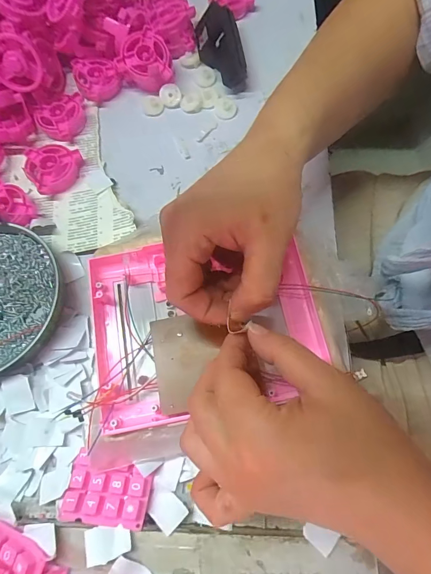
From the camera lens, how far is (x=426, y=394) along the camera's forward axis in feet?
1.064

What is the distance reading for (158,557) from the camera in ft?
0.778

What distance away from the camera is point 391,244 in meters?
0.362

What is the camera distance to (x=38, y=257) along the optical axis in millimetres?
312

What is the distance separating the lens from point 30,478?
0.863ft

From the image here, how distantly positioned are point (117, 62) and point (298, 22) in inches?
9.15

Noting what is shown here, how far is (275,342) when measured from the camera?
19.9 cm

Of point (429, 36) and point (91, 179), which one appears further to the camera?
point (91, 179)

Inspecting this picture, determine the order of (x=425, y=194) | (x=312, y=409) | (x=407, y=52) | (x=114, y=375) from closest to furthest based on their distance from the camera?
(x=312, y=409)
(x=114, y=375)
(x=407, y=52)
(x=425, y=194)

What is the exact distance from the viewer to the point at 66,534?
0.243m

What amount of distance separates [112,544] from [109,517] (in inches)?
0.61

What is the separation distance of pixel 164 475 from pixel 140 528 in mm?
36

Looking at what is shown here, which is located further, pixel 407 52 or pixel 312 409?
pixel 407 52

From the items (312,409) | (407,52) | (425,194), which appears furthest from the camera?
(425,194)

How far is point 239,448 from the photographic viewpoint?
0.159m

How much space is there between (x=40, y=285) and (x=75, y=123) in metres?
0.179

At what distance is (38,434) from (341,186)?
41.4cm

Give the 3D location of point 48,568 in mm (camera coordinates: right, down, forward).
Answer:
(-110, 185, 232)

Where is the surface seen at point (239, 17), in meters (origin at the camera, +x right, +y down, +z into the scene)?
(0.029, -0.320, 0.421)

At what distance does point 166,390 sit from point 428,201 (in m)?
0.294

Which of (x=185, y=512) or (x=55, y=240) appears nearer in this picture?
(x=185, y=512)

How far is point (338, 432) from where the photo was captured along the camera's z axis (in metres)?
0.156

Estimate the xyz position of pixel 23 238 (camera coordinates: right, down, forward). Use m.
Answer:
(-0.169, -0.043, 0.312)
